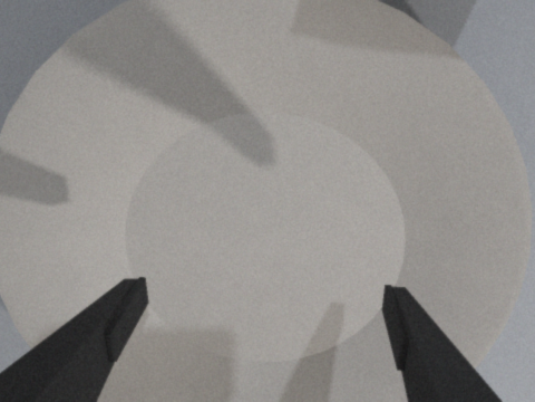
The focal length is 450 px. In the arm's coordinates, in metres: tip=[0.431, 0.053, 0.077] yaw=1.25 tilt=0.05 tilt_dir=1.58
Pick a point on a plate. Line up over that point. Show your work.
Plate: pixel (259, 195)
Spot straight below the gripper: (269, 243)
Gap right in the picture ≈ -0.003 m
Gap up in the picture ≈ 0.019 m
Picture right, in the arm's axes = (cos(yaw), sin(yaw)) = (cos(1.25), sin(1.25)) = (0.315, 0.949)
Picture up, in the arm's axes = (-sin(yaw), cos(yaw)) = (-0.949, 0.315)
Move = gap right × picture right + gap up × picture up = -0.003 × (0.315, 0.949) + 0.019 × (-0.949, 0.315) = (-0.019, 0.003) m
Goal = tip + move = (0.431, 0.053) + (-0.019, 0.003) = (0.412, 0.056) m
Distance to move = √((-0.019)² + 0.003²) = 0.019 m
Lined up before the move (within 0.02 m)? 0.019 < 0.02, so yes
